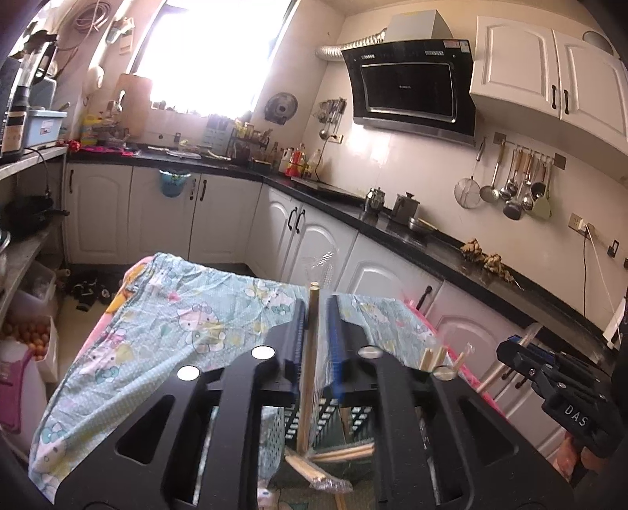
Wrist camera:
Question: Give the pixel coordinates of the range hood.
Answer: (412, 86)

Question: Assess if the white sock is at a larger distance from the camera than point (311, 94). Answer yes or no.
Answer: not in view

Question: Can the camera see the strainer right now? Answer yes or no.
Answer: yes

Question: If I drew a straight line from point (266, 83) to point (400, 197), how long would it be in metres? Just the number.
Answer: 1.48

